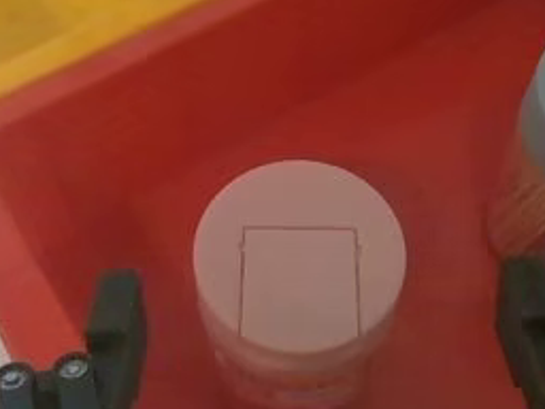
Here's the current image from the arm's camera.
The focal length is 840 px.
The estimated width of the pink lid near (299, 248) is 1.9in.
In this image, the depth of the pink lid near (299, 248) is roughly 7.6in.
